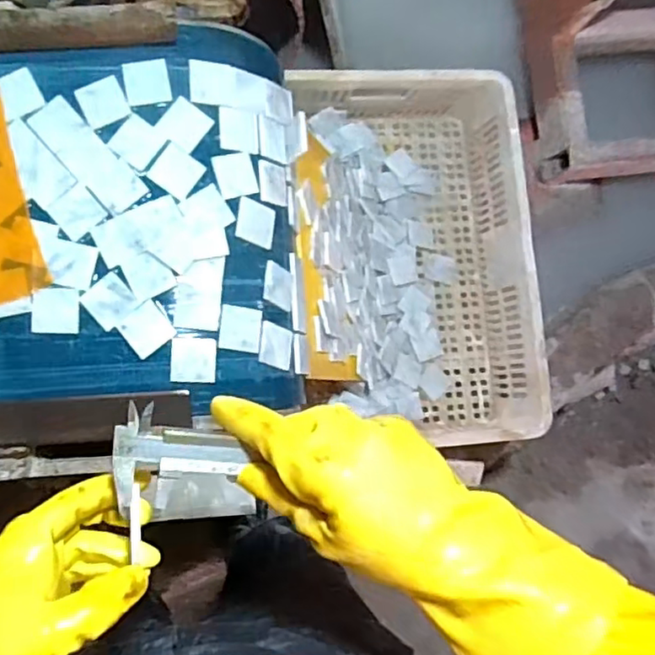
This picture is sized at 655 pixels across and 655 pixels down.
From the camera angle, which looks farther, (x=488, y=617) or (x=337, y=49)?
(x=337, y=49)

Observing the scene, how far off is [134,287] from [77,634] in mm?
368

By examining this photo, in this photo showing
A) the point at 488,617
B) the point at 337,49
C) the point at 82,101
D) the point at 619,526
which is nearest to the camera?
the point at 488,617

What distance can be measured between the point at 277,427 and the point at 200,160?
1.286 ft

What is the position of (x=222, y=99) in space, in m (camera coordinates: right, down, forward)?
(-0.112, -0.241, 0.657)

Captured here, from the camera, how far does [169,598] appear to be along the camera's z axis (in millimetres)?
1060

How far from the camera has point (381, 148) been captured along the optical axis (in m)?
1.03

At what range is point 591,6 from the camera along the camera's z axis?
3.630 ft

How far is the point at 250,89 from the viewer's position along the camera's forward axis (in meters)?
0.68

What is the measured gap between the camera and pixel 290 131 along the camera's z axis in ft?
2.38

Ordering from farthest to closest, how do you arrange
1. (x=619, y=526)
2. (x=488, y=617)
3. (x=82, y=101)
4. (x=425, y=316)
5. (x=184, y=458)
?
(x=619, y=526), (x=425, y=316), (x=82, y=101), (x=184, y=458), (x=488, y=617)

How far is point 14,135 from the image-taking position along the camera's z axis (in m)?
0.59

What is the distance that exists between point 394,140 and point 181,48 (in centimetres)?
47.3

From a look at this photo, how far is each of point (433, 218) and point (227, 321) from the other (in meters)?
0.52

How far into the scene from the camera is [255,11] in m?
0.99

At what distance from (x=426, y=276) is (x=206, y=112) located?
0.50 m

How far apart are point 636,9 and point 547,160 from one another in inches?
12.06

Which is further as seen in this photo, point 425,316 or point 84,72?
point 425,316

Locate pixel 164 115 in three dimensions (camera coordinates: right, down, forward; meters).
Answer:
(-0.169, -0.219, 0.632)

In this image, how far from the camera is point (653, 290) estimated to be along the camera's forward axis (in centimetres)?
127.3

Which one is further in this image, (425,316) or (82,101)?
(425,316)

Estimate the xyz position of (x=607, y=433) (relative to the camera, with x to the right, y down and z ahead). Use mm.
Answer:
(548, 213, 1333)

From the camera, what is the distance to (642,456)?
1347 millimetres
